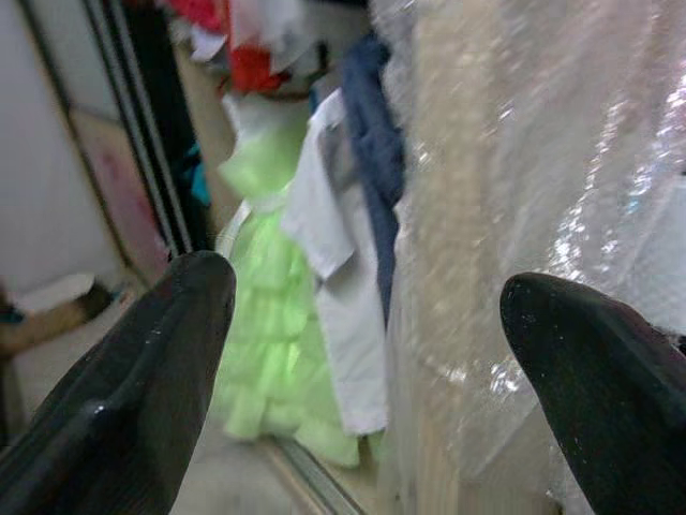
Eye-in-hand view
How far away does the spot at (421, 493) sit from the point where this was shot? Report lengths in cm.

roughly 39.1 centimeters

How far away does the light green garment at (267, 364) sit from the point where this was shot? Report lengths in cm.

roughly 77.6 centimeters

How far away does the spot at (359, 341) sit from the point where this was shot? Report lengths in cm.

roughly 61.4 centimeters

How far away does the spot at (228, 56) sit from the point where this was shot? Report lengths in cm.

roughly 54.6 centimeters

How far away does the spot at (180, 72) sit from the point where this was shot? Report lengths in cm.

roughly 90.6 centimeters

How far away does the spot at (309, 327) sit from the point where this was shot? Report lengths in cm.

roughly 68.8 centimeters

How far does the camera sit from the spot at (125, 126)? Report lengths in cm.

roughly 86.7 centimeters

